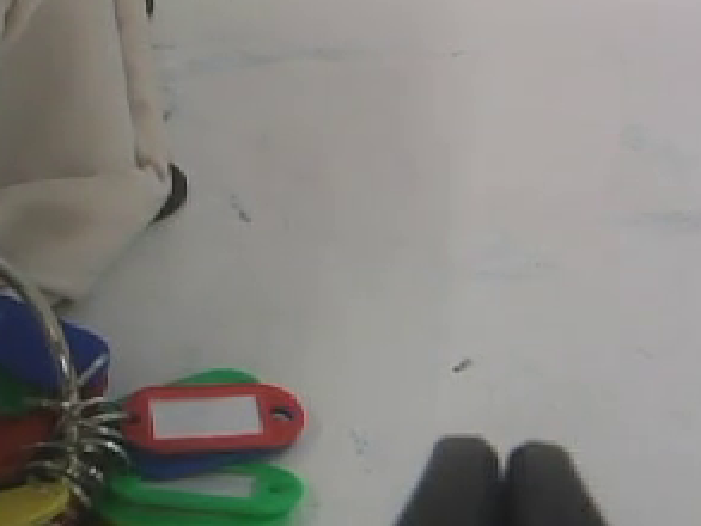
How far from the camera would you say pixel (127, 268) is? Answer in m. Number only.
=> 0.387
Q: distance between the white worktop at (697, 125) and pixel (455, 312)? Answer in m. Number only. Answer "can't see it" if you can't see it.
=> 0.146
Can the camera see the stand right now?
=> No.
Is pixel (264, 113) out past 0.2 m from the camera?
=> Yes.
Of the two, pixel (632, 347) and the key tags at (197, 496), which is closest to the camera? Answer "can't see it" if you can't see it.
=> key tags at (197, 496)
